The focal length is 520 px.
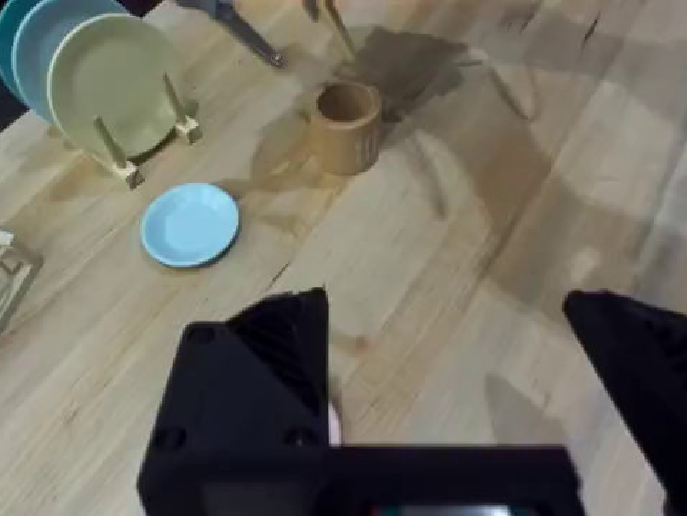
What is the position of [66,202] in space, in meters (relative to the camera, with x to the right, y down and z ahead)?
(-0.240, -0.048, 0.446)

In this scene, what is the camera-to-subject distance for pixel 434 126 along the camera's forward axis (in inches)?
18.86

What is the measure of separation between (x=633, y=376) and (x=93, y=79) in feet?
1.361

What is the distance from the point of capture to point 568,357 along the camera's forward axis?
0.369 m

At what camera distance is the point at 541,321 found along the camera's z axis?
1.259ft

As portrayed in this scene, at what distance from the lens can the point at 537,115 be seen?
0.483 metres

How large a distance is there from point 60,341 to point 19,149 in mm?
209

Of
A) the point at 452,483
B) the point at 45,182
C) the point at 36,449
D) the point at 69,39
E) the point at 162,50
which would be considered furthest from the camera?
the point at 45,182

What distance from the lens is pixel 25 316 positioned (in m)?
0.393

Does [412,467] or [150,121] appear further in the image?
[150,121]

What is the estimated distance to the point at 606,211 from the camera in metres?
0.430

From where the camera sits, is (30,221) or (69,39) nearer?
(69,39)

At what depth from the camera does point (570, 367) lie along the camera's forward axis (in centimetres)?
36.6

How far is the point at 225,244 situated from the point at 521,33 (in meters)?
0.373

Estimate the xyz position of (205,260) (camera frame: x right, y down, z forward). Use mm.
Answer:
(-107, 2, 402)

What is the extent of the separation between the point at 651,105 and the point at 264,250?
37.7 centimetres

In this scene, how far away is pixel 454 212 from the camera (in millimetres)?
432

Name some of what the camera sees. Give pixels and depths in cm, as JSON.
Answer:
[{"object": "light-blue plate", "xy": [192, 225], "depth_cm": 42.7}]
